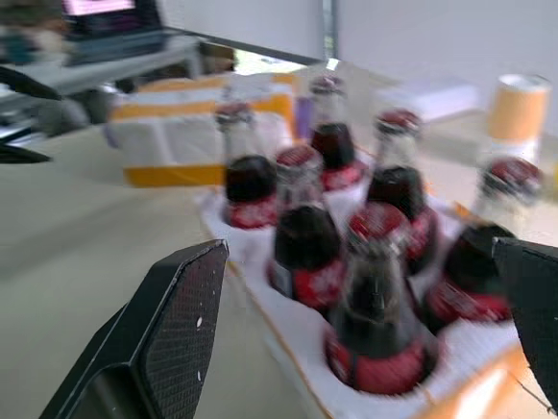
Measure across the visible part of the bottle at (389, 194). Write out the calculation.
True size: about 4.0 cm
Opposite edges: (367, 199), (423, 188)
Size in the image = sqrt((423 - 367)^2 + (199 - 188)^2) = 57 px
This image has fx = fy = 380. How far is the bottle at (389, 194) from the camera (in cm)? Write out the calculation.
Distance = focal length * true size / size in the image = 380 * 4.0 / 57 = 26.7 cm
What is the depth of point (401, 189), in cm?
26.0
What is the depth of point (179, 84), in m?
0.576
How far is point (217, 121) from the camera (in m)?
0.279
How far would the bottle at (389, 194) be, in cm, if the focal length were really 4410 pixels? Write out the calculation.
Distance = focal length * true size / size in the image = 4410 * 4.0 / 57 = 309.5 cm
